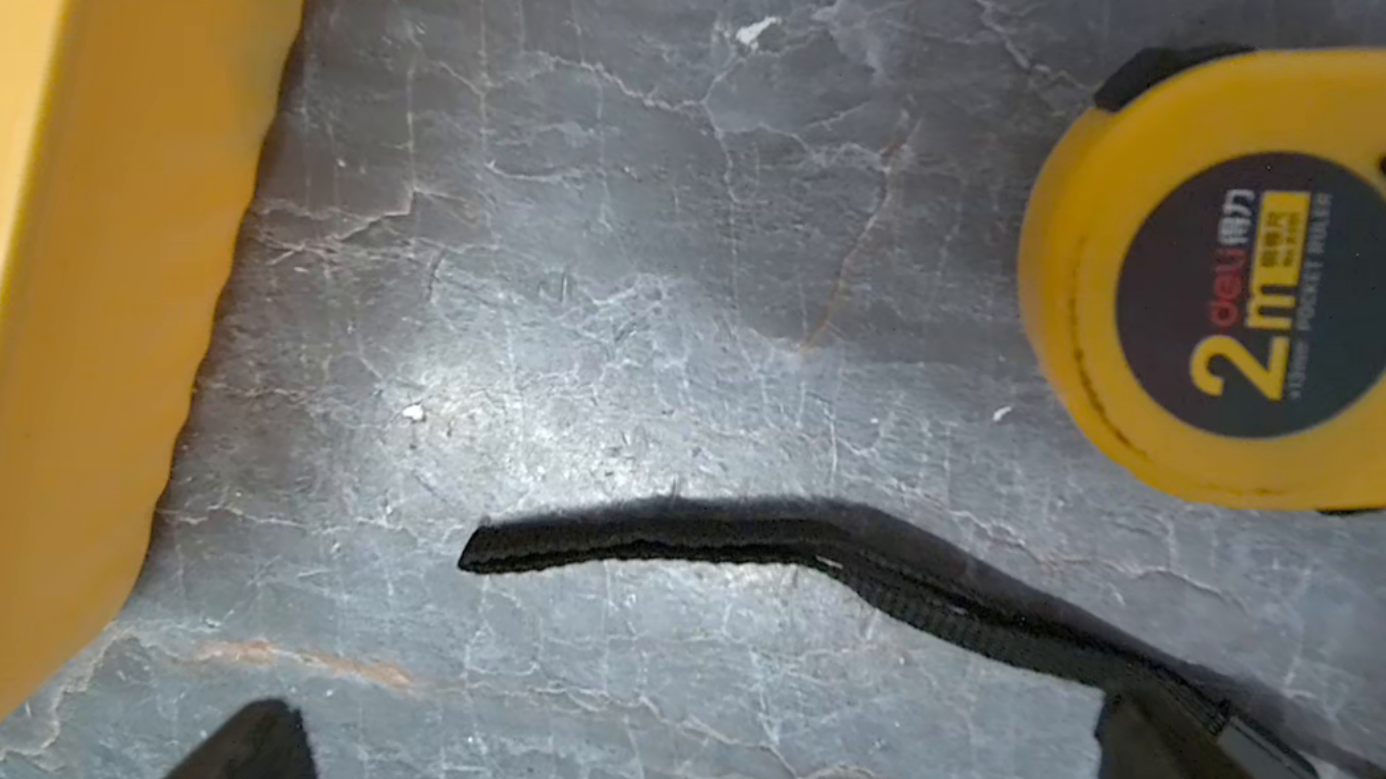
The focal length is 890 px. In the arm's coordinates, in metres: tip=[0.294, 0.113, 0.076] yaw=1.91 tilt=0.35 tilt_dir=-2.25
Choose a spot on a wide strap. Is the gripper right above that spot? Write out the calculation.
Wide strap: pixel (820, 560)
Going straight down, the gripper lands at: (773, 499)
Gap right in the picture ≈ 0.009 m
Gap up in the picture ≈ -0.010 m
Picture right, in the arm's axes = (cos(yaw), sin(yaw)) = (cos(1.91), sin(1.91)) = (-0.333, 0.943)
Picture up, in the arm's axes = (-sin(yaw), cos(yaw)) = (-0.943, -0.333)
Move = gap right × picture right + gap up × picture up = 0.009 × (-0.333, 0.943) + (-0.010) × (-0.943, -0.333) = (0.006, 0.012) m
Goal = tip + move = (0.294, 0.113) + (0.006, 0.012) = (0.300, 0.125) m
Distance to move = √(0.006² + 0.012²) = 0.013 m
Lined up (within 0.02 m)? 0.013 < 0.02, so yes
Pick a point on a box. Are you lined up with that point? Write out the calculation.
Box: pixel (130, 184)
Going straight down, the gripper lands at: (773, 499)
Gap right in the picture ≈ -0.088 m
Gap up in the picture ≈ 0.055 m
Picture right, in the arm's axes = (cos(yaw), sin(yaw)) = (cos(1.91), sin(1.91)) = (-0.333, 0.943)
Picture up, in the arm's axes = (-sin(yaw), cos(yaw)) = (-0.943, -0.333)
Move = gap right × picture right + gap up × picture up = -0.088 × (-0.333, 0.943) + 0.055 × (-0.943, -0.333) = (-0.023, -0.101) m
Goal = tip + move = (0.294, 0.113) + (-0.023, -0.101) = (0.271, 0.012) m
Distance to move = √((-0.023)² + (-0.101)²) = 0.104 m
Lined up (within 0.02 m)? 0.104 ≥ 0.02, so no
